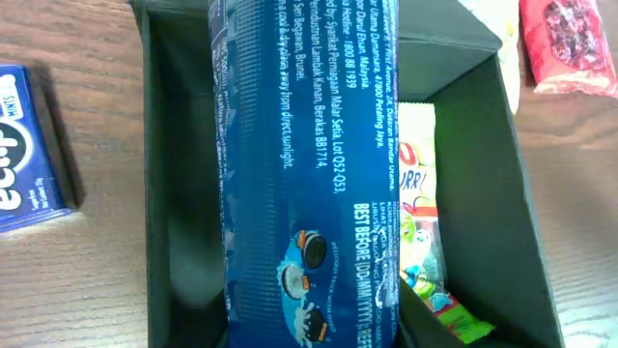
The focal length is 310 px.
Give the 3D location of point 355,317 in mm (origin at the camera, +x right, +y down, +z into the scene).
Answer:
(9, 29, 64)

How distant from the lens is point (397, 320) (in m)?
0.070

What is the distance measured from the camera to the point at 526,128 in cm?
30.5

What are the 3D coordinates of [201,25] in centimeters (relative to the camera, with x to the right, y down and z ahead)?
(-4.9, -6.6, 13.9)

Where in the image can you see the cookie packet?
[304, 165]

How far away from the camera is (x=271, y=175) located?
0.063 meters

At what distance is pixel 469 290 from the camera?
208 millimetres

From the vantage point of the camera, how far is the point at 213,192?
0.629 ft

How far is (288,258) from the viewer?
0.063 metres

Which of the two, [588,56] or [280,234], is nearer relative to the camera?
[280,234]

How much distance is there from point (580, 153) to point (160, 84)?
397 mm

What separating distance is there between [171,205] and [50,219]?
6.0cm

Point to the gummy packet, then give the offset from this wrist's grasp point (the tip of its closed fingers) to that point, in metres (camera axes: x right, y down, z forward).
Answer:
(419, 232), offset (0.077, 0.007, 0.126)

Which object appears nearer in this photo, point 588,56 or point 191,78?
point 191,78

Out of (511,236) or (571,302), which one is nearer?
(511,236)

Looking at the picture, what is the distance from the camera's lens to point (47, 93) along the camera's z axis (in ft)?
0.574

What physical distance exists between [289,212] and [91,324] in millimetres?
164

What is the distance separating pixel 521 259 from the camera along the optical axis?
0.577 feet

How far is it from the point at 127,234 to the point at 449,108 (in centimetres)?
22.2
